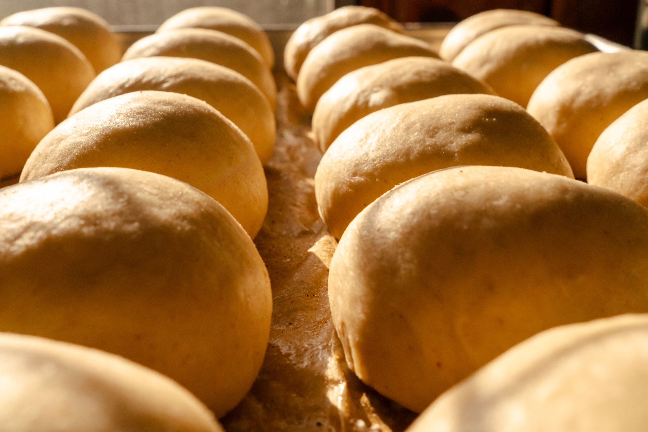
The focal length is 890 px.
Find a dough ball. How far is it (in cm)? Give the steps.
Pixel: (427, 149)
Edges: (315, 176), (538, 123)
Size in pixels = √((538 − 315)² + (176 − 123)²) = 229 px
Physical size ≈ 9.0 cm
Distance from the camera = focal length × physical size / size in pixels = 890 × 9.0 / 229 = 35.0 cm
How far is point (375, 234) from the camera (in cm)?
28.4
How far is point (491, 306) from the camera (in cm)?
26.3
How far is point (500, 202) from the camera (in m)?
0.272
